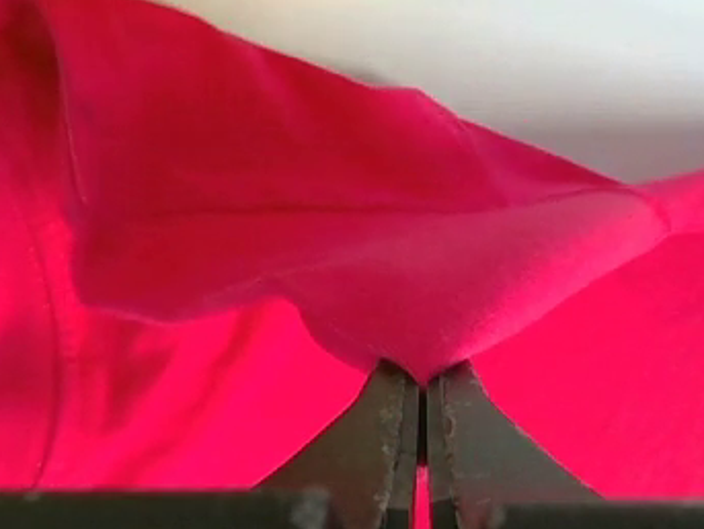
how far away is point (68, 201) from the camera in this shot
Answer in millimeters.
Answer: I'd estimate 247 mm.
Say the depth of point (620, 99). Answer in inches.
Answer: I'd say 16.6 in.
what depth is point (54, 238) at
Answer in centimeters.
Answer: 24.6 cm, roughly.
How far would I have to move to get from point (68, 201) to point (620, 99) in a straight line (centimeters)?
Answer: I get 29.9 cm.
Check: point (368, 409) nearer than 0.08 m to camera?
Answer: no
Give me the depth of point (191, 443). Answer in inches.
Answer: Roughly 11.0 in.
